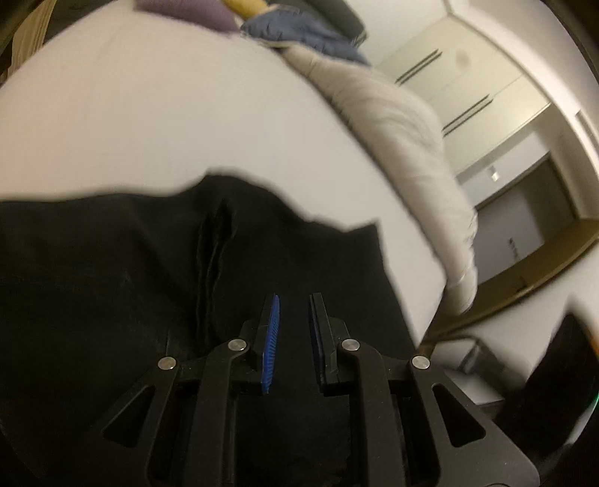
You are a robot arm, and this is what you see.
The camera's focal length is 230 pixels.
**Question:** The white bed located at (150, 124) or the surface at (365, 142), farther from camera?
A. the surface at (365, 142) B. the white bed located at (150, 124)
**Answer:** A

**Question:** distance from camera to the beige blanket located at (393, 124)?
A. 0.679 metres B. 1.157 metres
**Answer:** A

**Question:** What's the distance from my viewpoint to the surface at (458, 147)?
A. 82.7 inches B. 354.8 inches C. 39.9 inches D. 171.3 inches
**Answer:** A

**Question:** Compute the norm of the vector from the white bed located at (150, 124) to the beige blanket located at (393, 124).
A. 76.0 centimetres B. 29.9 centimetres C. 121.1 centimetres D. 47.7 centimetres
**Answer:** A

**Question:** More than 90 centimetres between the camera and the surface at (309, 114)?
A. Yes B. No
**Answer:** B

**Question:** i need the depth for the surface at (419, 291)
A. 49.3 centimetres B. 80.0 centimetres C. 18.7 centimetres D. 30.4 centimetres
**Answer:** A

